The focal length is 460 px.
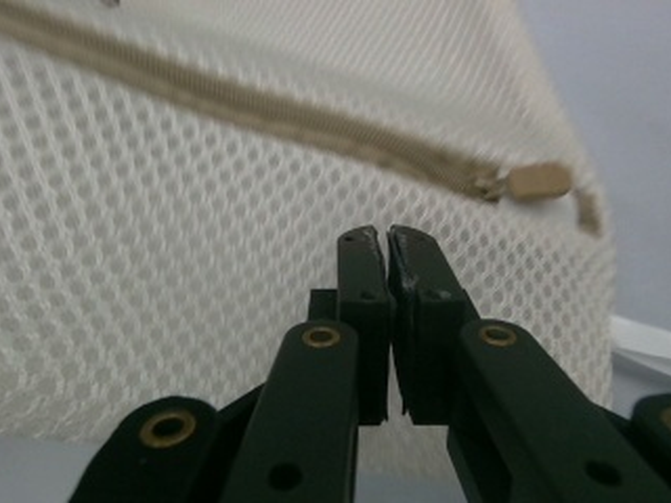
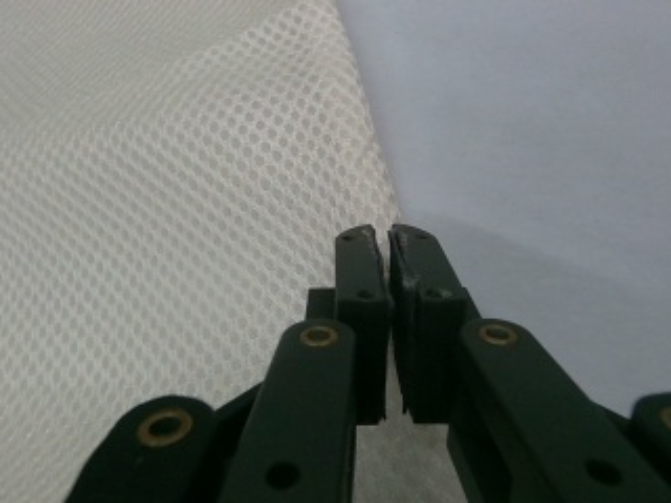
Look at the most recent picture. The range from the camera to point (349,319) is eight centimetres.
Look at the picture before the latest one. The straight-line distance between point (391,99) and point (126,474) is fifteen centimetres.
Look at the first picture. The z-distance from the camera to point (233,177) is fifteen centimetres.
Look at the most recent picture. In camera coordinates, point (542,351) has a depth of seven centimetres.
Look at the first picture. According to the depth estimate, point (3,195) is thirteen centimetres from the camera.
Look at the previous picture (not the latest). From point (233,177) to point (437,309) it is ten centimetres.
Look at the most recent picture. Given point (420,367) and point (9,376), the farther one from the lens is point (9,376).
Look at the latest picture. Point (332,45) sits sixteen centimetres from the camera.
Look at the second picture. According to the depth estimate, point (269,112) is fifteen centimetres from the camera.
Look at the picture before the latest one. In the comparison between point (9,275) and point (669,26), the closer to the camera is point (9,275).
